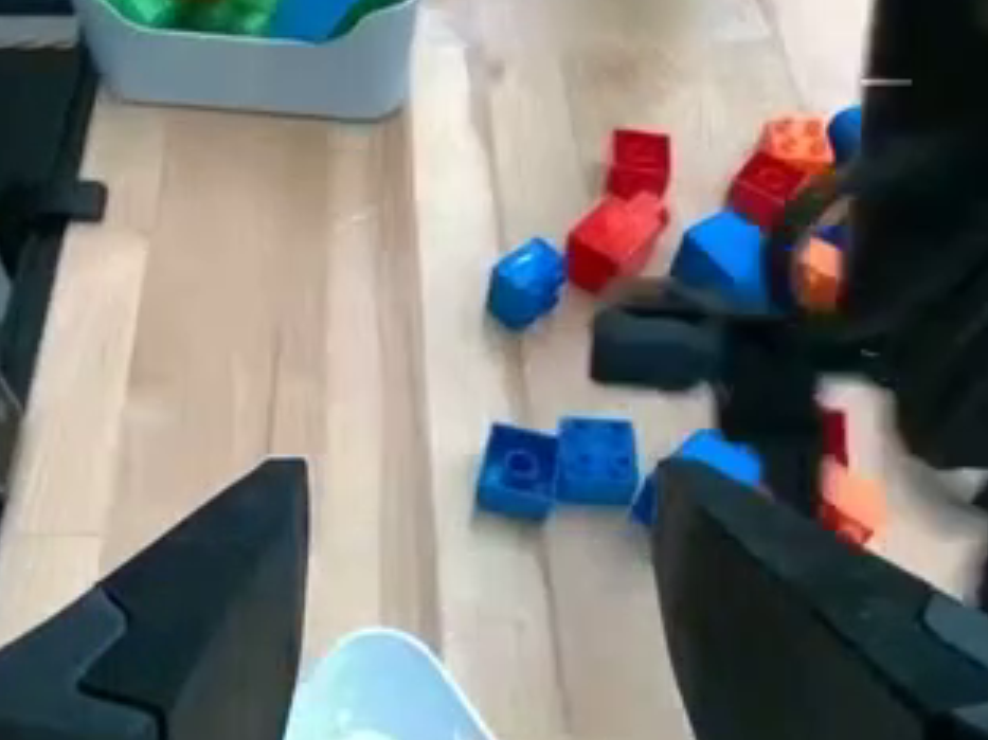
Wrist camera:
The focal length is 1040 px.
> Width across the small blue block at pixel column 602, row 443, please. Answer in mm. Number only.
32
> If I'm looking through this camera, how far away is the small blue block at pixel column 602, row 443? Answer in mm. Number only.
446
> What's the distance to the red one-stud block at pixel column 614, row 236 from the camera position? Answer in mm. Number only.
505
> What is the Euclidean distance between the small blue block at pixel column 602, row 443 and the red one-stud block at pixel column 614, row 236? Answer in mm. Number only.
113
